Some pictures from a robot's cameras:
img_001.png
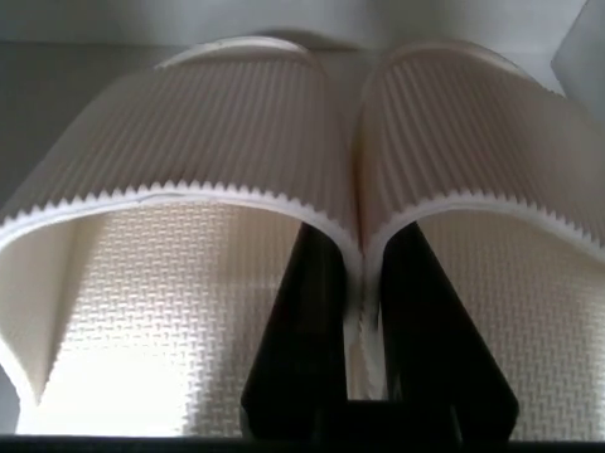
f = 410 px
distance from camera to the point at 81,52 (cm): 27
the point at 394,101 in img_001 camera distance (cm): 13
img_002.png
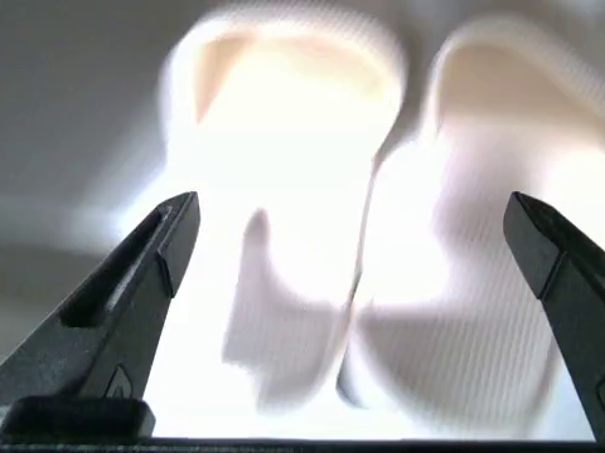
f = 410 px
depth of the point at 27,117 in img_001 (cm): 23
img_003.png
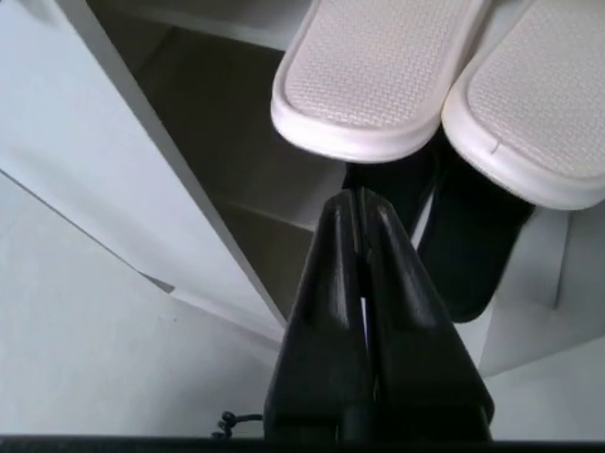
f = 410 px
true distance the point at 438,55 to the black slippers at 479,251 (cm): 26
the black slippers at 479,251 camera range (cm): 39
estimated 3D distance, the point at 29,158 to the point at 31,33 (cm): 22
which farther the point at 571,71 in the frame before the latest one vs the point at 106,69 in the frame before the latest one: point at 106,69 in the frame before the latest one
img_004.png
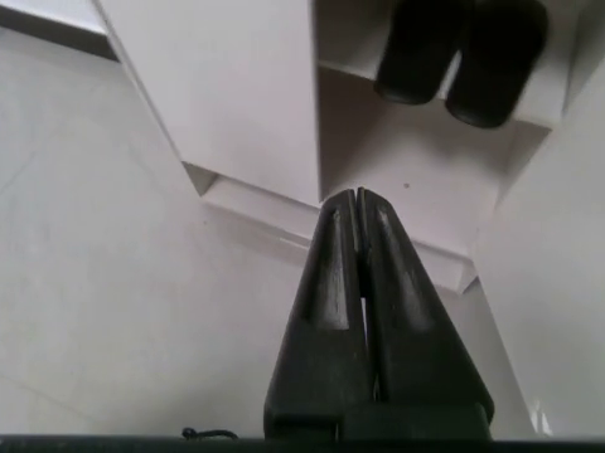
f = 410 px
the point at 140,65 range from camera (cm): 59
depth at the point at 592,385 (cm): 42
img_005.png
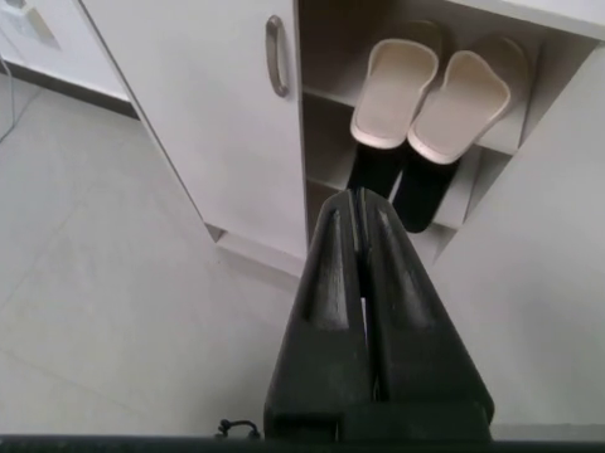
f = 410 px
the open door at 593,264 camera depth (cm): 37
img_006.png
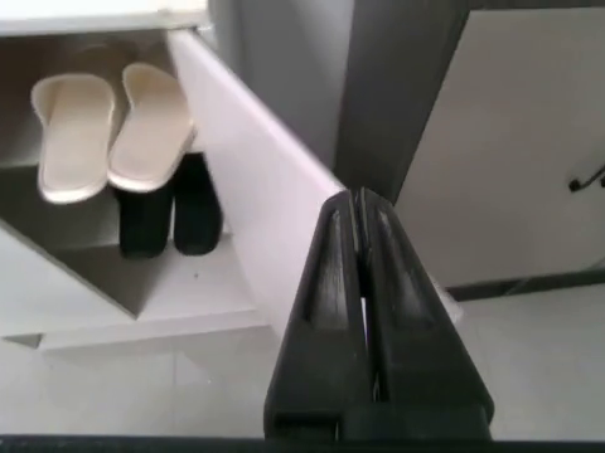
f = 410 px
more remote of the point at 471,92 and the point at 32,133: point at 32,133
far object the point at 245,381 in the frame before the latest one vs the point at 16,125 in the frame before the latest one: point at 16,125 in the frame before the latest one
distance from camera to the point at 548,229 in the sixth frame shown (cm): 74
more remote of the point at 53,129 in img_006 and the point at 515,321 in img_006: point at 515,321 in img_006
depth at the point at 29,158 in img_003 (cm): 38
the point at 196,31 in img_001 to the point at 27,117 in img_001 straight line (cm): 11
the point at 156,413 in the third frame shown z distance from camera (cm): 77
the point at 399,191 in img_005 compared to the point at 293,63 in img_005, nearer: point at 293,63 in img_005
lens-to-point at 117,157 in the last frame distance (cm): 50
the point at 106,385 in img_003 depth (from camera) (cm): 80
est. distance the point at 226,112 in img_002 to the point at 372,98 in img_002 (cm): 7
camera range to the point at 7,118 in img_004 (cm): 108
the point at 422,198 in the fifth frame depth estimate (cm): 78
